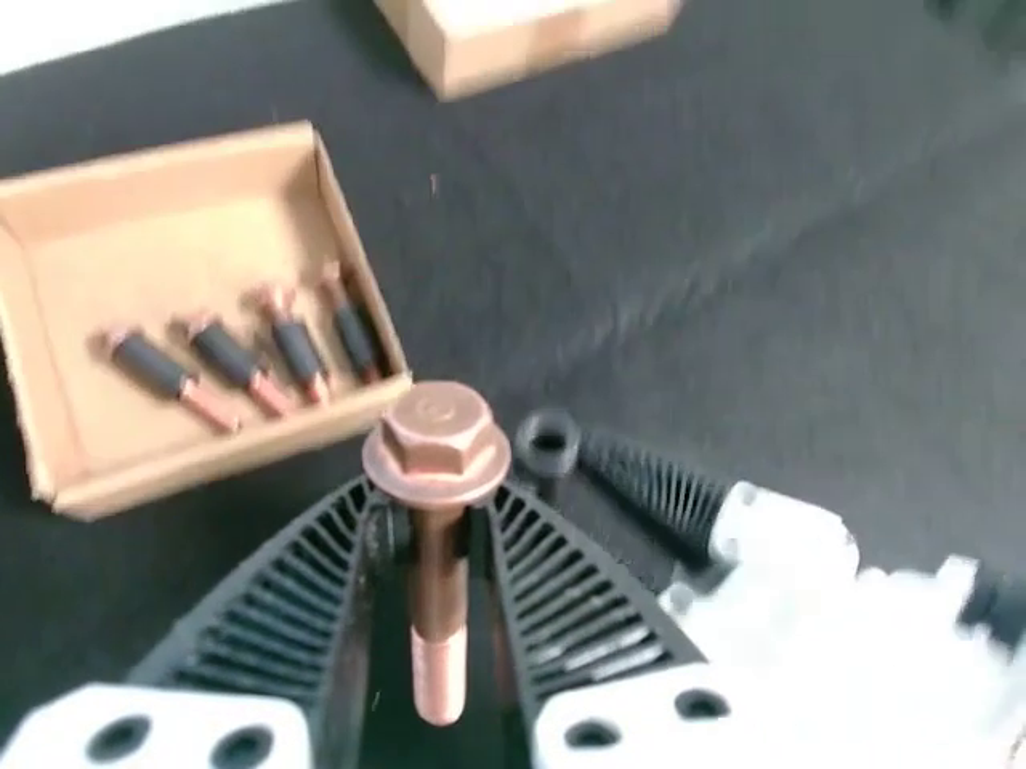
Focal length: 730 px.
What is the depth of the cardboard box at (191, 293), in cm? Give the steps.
True span ≈ 15.9 cm
Opposite edges: (160, 148), (230, 474)
Apparent span = √((230 − 160)² + (474 − 148)²) = 333 px
Distance from the camera = focal length × true span / apparent span = 730 × 15.9 / 333 = 34.9 cm
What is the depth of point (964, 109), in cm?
50.2
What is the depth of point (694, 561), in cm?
20.2
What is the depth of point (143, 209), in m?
0.363
